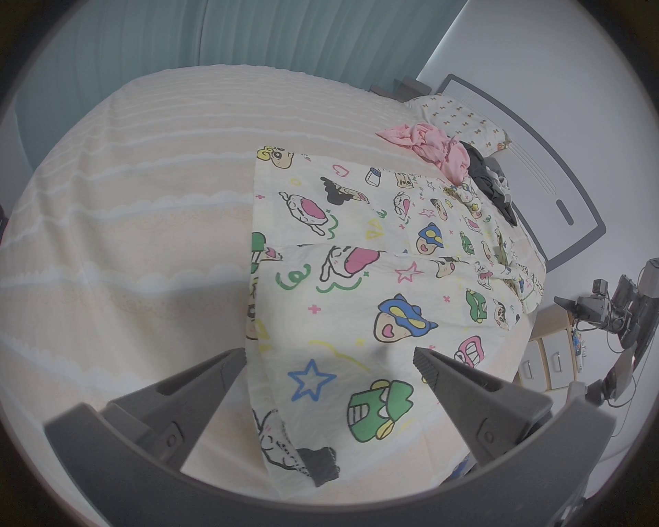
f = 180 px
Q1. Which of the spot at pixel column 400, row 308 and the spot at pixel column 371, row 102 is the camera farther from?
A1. spot at pixel column 371, row 102

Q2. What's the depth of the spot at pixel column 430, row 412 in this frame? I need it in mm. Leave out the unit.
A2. 104

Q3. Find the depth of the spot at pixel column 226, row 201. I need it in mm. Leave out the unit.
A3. 145

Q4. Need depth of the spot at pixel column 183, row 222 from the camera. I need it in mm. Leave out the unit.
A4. 123

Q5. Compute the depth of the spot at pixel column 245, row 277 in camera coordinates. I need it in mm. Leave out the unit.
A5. 122

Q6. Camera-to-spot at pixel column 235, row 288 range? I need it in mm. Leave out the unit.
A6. 116

